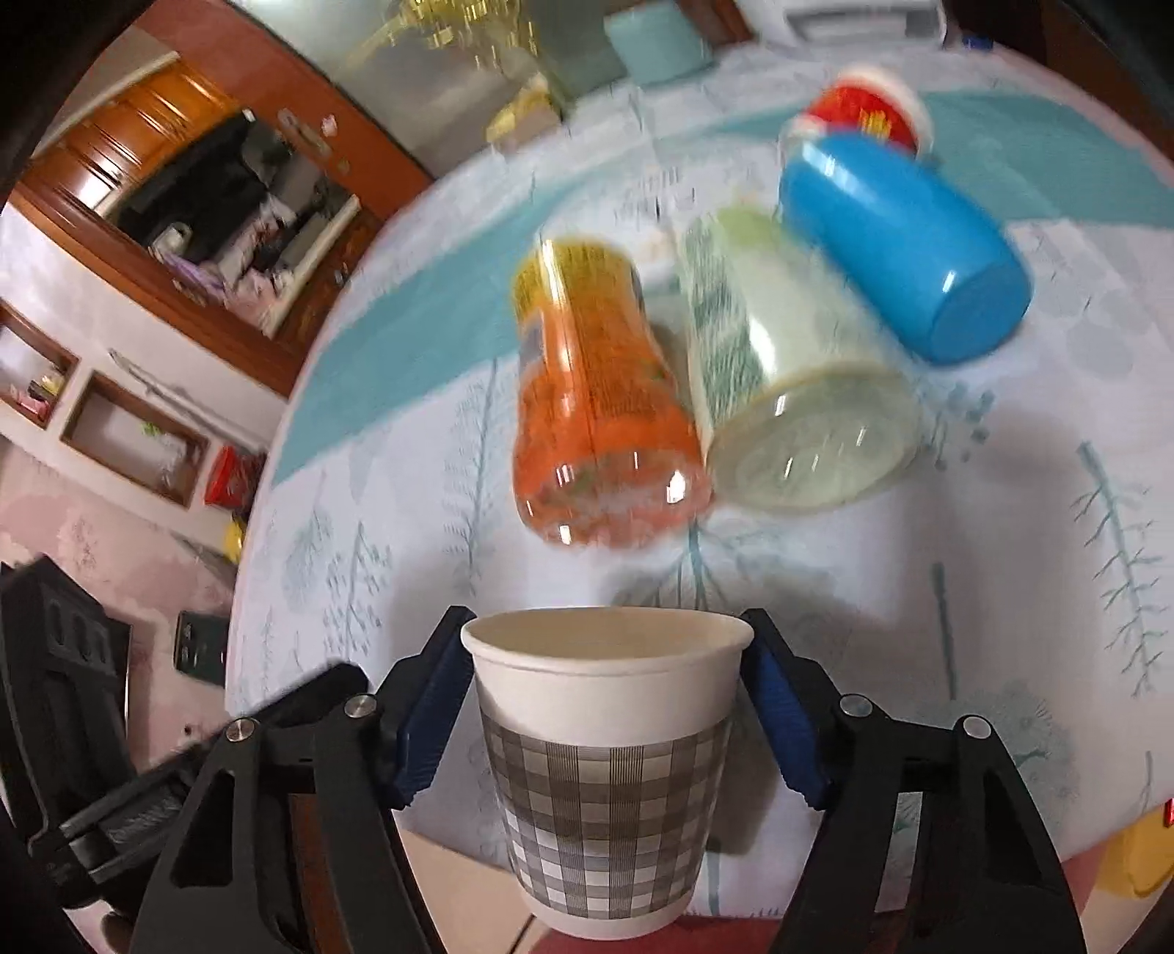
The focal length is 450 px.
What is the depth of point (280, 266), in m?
1.481
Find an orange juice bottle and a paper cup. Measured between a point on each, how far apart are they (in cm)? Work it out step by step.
Orange juice bottle: pixel (609, 468), depth ≈ 15.1 cm
Paper cup: pixel (605, 710), depth ≈ 8.4 cm
Offset across the image ≈ 5.4 cm
Depth offset = 15.1 - 8.4 = 6.7 cm
Total distance = √(offset across the image² + depth offset²) = √(5.4² + 6.7²) = 8.6 cm
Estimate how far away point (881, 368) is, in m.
0.115
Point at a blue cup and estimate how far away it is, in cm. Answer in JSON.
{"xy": [935, 266], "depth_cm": 12.2}
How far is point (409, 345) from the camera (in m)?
0.438
